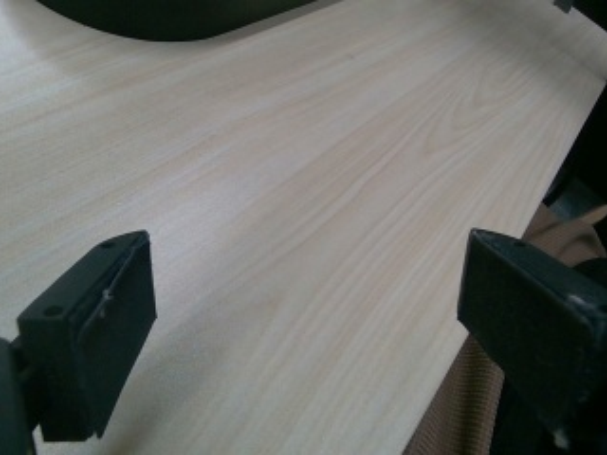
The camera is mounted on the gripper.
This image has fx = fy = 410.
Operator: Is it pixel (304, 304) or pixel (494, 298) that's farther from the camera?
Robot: pixel (304, 304)
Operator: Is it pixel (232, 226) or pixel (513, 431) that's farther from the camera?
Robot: pixel (513, 431)
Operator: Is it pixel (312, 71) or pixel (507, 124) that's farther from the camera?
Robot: pixel (507, 124)
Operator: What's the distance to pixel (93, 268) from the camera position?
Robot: 7.4 centimetres
